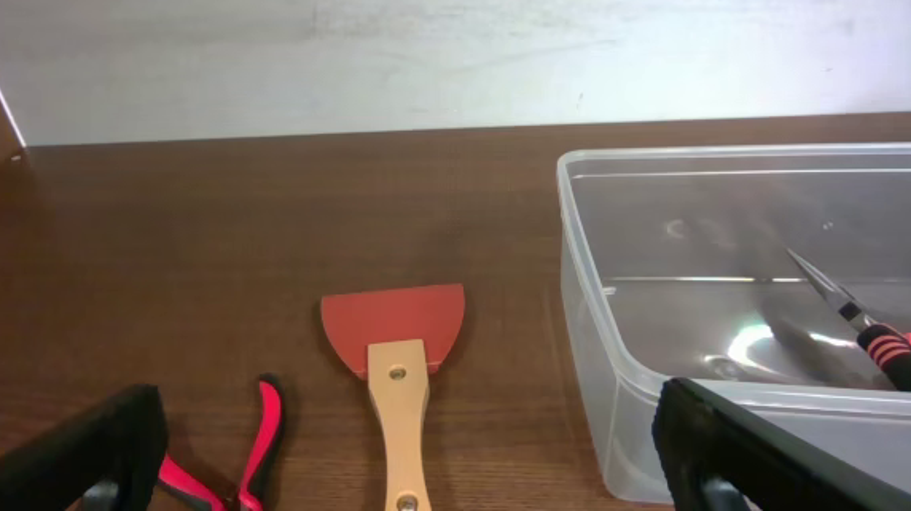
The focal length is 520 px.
From the camera's view, if the gripper moved a little leftward, would the space between it and the pliers at (892, 346) get smaller or larger? larger
Is a left pan the correct fix for the pliers at (892, 346) being off-centre? no
